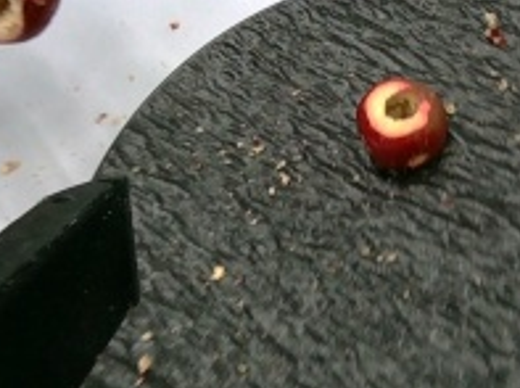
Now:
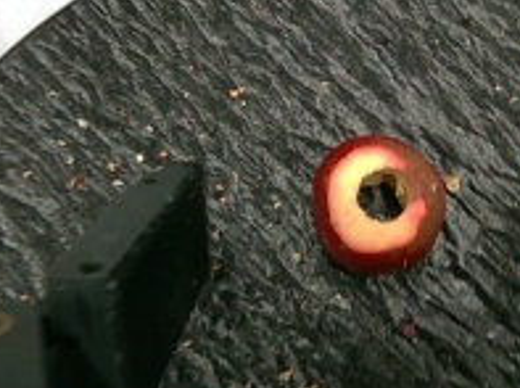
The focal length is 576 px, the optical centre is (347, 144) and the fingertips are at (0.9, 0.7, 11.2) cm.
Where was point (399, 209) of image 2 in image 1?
[414, 113]
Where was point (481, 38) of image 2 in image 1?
[444, 23]
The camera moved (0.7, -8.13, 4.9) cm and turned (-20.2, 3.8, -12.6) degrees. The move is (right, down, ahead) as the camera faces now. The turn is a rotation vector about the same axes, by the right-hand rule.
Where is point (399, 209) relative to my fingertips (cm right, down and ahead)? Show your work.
Match in image 1: (414, 113)
Lens distortion: small
With the camera's turn undone = (414, 113) rotated by (20.2, -3.8, 12.6) degrees = (408, -88)
Disparity in y = -88 - 209 = -297 px
Pixels from centre = -88 - 144 = -232 px
Depth = (focal length * move down - pixels from centre * move ahead) / disparity = (576 * (-8.13) - (-232) * 4.9) / (-297) = (-4682.88 - (-1136.8)) / (-297) = -3546.08 / (-297) = 11.9 cm
Right of the camera = (x - centre x) * depth / focal length = (399 - 347) * 11.9 / 576 = 1.1 cm
Down from the camera = (y - centre y) * depth / focal length = (209 - 144) * 11.9 / 576 = 1.3 cm
From the fingertips = (right, down, depth) - fingertips = (1.1, 1.3, 11.9) - (0.9, 0.7, 11.2) = (0.2, 0.6, 0.7) cm
Would the fingertips close on that exact spot? yes
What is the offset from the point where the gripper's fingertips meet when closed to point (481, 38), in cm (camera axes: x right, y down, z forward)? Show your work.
Match in image 1: (444, 23)
Lens distortion: small
With the camera's turn undone = (444, 23) rotated by (20.2, -3.8, 12.6) degrees = (468, -187)
Disparity in y = -187 - 38 = -225 px
Pixels from centre = -187 - 144 = -331 px
Depth = (focal length * move down - pixels from centre * move ahead) / disparity = (576 * (-8.13) - (-331) * 4.9) / (-225) = (-4682.88 - (-1621.9)) / (-225) = -3060.98 / (-225) = 13.6 cm
Right of the camera = (x - centre x) * depth / focal length = (481 - 347) * 13.6 / 576 = 3.2 cm
Down from the camera = (y - centre y) * depth / focal length = (38 - 144) * 13.6 / 576 = -2.5 cm
From the fingertips = (right, down, depth) - fingertips = (3.2, -2.5, 13.6) - (0.9, 0.7, 11.2) = (2.3, -3.2, 2.4) cm
Would the fingertips close on that exact spot? no
